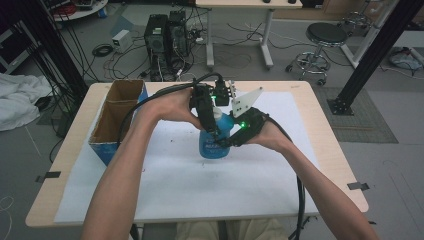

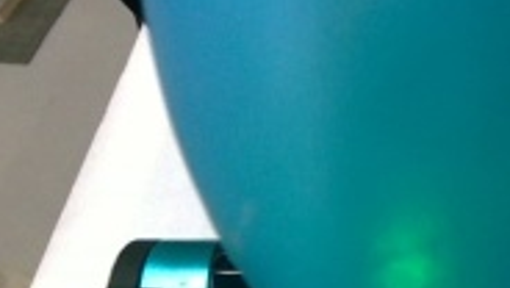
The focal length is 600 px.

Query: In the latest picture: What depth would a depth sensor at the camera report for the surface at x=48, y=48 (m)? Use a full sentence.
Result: In camera coordinates, the surface at x=48, y=48 has a depth of 1.46 metres.
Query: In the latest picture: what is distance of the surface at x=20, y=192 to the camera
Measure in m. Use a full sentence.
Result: The surface at x=20, y=192 appears at a camera distance of 1.21 metres.
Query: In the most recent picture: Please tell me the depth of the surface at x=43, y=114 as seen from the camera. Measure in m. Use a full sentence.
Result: By my estimate, the surface at x=43, y=114 is 1.33 metres from the camera.
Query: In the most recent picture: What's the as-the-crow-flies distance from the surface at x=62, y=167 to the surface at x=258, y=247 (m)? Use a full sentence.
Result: As the crow flies, the surface at x=62, y=167 to the surface at x=258, y=247 is 1.22 metres.
